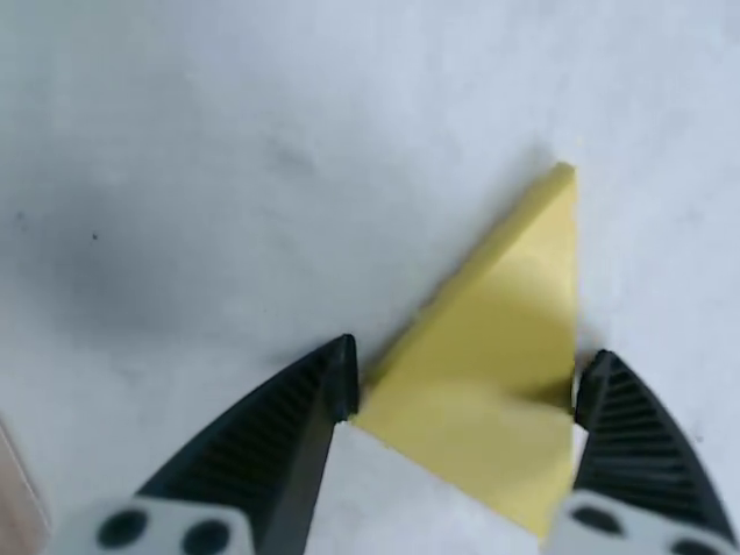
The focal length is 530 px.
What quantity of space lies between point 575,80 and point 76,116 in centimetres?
10.3

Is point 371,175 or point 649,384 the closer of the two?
point 371,175

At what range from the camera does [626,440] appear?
0.094 m

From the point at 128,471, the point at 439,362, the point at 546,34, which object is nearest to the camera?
the point at 546,34

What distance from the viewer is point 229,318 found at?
130 millimetres

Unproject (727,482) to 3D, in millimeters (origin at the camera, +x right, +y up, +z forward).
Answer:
(100, -57, 149)

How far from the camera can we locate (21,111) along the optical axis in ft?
0.362

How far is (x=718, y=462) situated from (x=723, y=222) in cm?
7.1

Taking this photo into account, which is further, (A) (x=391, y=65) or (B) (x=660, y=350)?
(B) (x=660, y=350)

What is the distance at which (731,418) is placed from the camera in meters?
0.140

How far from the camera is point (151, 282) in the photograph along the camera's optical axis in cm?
12.6

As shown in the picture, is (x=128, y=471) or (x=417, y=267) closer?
(x=417, y=267)

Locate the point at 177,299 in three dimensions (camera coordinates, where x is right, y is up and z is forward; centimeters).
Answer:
(-4.7, -0.5, 12.8)

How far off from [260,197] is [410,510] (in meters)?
0.101

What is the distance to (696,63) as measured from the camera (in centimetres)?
10.4

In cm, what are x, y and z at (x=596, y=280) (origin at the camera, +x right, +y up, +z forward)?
(5.3, -0.1, 12.5)

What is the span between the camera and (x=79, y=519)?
75mm

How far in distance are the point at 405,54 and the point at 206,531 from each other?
0.091 metres

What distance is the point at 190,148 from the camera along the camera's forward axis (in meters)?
0.113

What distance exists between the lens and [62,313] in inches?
5.14

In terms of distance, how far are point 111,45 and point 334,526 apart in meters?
0.139

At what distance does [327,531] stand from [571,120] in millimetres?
132

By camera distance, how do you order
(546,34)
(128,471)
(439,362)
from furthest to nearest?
1. (128,471)
2. (439,362)
3. (546,34)
